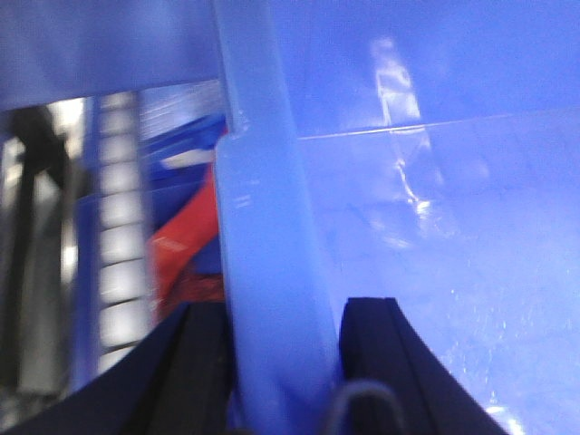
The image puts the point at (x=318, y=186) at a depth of 30.5 cm.
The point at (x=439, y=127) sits 32.6 cm from the camera.
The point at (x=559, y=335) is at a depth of 27.0 cm.
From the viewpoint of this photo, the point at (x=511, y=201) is 30.7 cm away.
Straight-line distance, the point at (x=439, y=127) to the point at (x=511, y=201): 7.1 cm.
